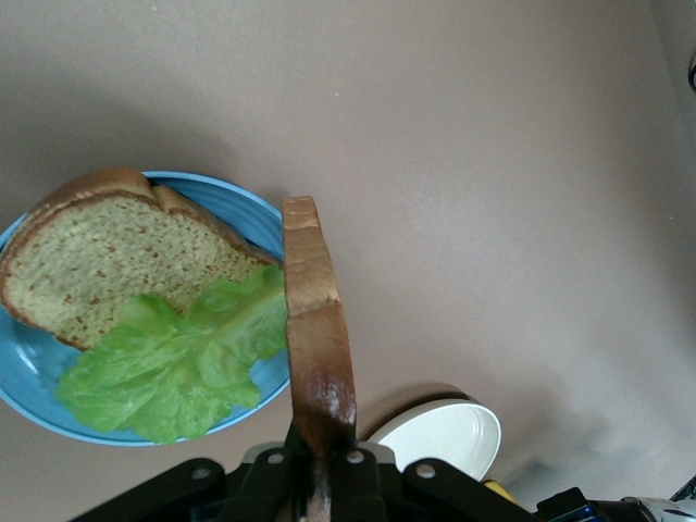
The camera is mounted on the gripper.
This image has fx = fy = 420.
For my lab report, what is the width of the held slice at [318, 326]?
17 millimetres
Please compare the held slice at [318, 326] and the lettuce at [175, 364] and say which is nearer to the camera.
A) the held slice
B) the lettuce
A) the held slice
